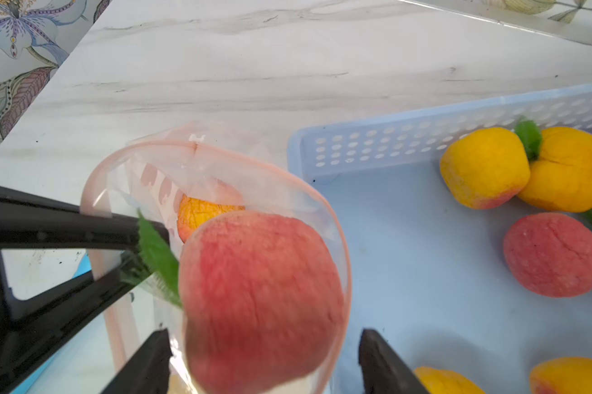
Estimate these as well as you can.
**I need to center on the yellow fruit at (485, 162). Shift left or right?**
right

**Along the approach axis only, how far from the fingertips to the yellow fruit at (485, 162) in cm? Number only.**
16.2

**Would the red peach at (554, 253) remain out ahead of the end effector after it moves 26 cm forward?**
no

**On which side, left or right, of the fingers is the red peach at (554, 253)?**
right

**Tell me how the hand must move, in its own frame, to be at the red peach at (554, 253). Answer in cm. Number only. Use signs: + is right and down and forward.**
21.2, 5.8, 11.5

